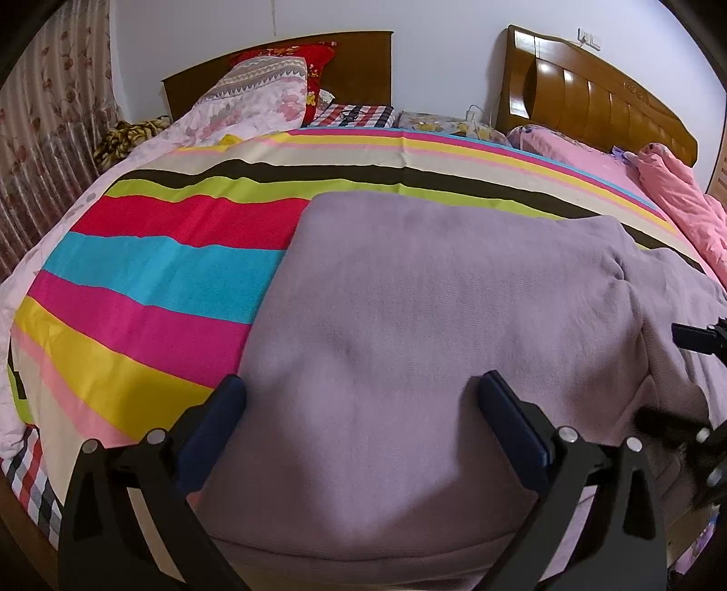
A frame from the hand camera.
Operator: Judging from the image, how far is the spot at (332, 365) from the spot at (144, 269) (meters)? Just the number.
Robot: 0.185
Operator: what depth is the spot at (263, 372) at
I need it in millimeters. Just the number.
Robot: 105
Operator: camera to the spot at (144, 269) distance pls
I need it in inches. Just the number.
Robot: 6.9
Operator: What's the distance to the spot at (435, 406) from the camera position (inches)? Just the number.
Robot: 3.8
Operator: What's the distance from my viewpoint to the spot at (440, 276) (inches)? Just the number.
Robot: 5.1
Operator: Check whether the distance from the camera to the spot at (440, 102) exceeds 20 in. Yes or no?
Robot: yes
